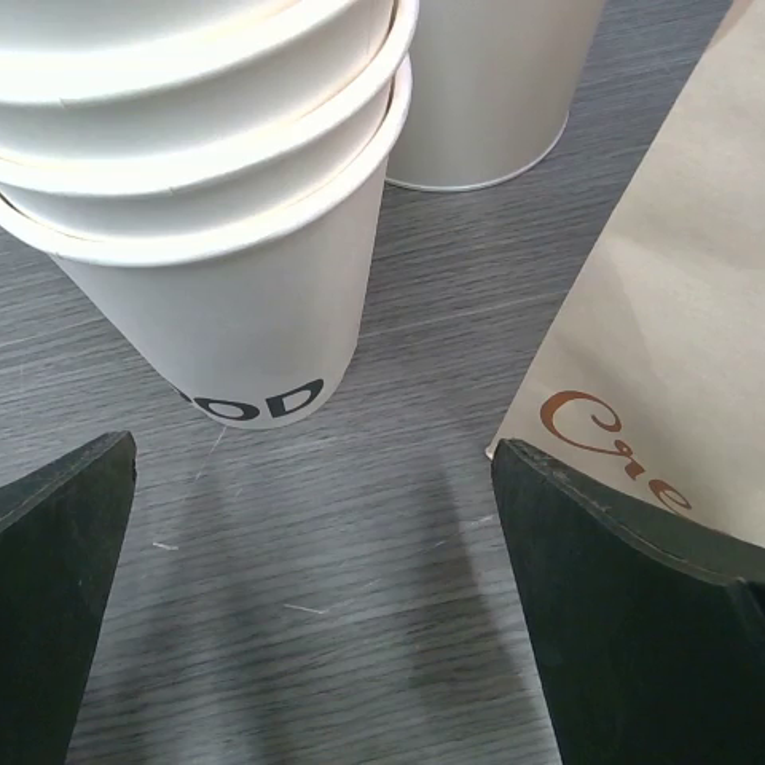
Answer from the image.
[request] The cream-white paper cup @ <243, 311>, left of the hand or right of it?
[reply] left
